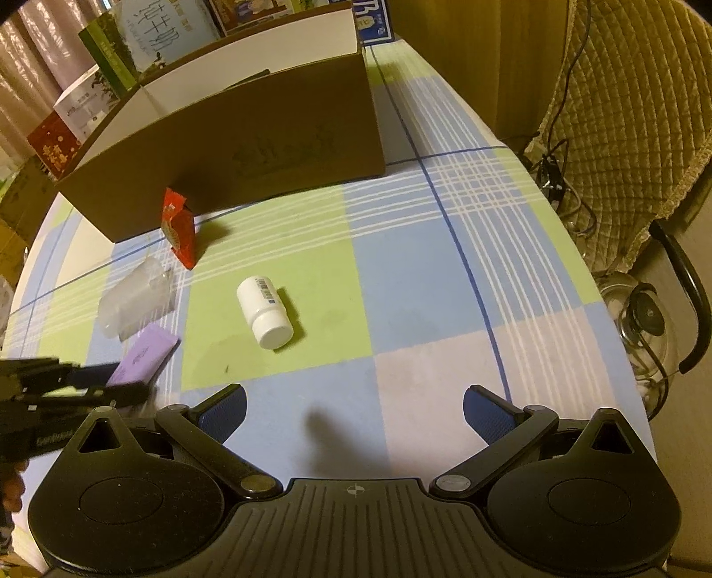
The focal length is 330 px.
distance between the table at pixel (400, 285) and the spot at (310, 322)	6.7 centimeters.
distance between the small white pill bottle at pixel (263, 311) and the spot at (373, 325)	7.2 centimeters.
distance between the spot at (204, 299) and the spot at (94, 325)	16.4 centimeters.
distance between the spot at (297, 70) and the spot at (205, 54)	29.5 centimeters.
depth of the table at pixel (400, 285)	22.7 centimeters.
distance camera to the spot at (205, 54)	32.8 centimeters.
